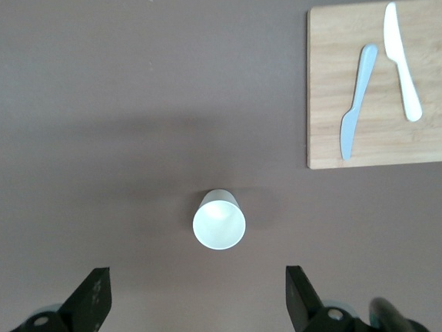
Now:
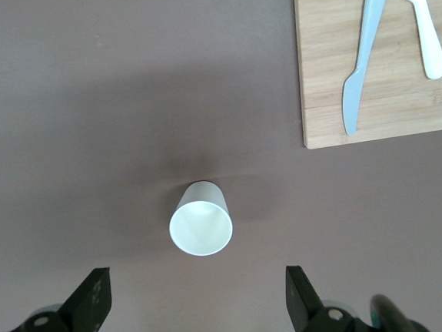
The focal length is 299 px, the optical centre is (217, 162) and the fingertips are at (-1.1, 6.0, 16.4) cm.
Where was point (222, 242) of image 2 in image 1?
[236, 239]
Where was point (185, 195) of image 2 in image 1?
[206, 197]
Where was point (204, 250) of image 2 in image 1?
[220, 245]
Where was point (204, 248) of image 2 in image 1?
[219, 242]
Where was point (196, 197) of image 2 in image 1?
[217, 197]
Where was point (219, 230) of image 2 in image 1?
[234, 228]
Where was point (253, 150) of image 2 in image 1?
[264, 167]
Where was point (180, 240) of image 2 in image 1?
[200, 233]
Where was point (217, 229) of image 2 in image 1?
[232, 227]
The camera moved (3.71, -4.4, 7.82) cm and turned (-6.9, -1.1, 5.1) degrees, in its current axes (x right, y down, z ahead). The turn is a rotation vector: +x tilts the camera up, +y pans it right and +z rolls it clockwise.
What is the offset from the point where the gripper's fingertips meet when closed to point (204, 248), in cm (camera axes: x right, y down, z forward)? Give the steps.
Match in image 1: (219, 242)
Lens distortion: small
With the camera's turn undone = (219, 242) rotated by (6.9, 1.1, -5.1) degrees = (230, 204)
Disparity in y = 204 − 248 = -44 px
Pixels from centre = 204 − 162 = 42 px
Depth = (focal length × move down − pixels from centre × move ahead) / disparity = (299 × (-4.4) − 42 × 7.82) / (-44) = (-1315.6 − 328.44) / (-44) = -1644.04 / (-44) = 37.4 cm
Right of the camera = (x − centre x) × depth / focal length = (204 − 217) × 37.4 / 299 = -1.6 cm
Down from the camera = (y − centre y) × depth / focal length = (248 − 162) × 37.4 / 299 = 10.8 cm
From the fingertips = (right, down, depth) − fingertips = (-1.6, 10.8, 37.4) − (-1.1, 6.0, 16.4) = (-0.5, 4.8, 21.0) cm
Would the fingertips close on that exact spot? no
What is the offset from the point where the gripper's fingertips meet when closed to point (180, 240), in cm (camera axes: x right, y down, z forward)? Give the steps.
Match in image 1: (200, 233)
Lens distortion: small
With the camera's turn undone = (200, 233) rotated by (6.9, 1.1, -5.1) degrees = (211, 197)
Disparity in y = 197 − 240 = -43 px
Pixels from centre = 197 − 162 = 35 px
Depth = (focal length × move down − pixels from centre × move ahead) / disparity = (299 × (-4.4) − 35 × 7.82) / (-43) = (-1315.6 − 273.7) / (-43) = -1589.3 / (-43) = 37.0 cm
Right of the camera = (x − centre x) × depth / focal length = (180 − 217) × 37.0 / 299 = -4.6 cm
Down from the camera = (y − centre y) × depth / focal length = (240 − 162) × 37.0 / 299 = 9.7 cm
From the fingertips = (right, down, depth) − fingertips = (-4.6, 9.7, 37.0) − (-1.1, 6.0, 16.4) = (-3.5, 3.7, 20.6) cm
Would the fingertips close on that exact spot? no
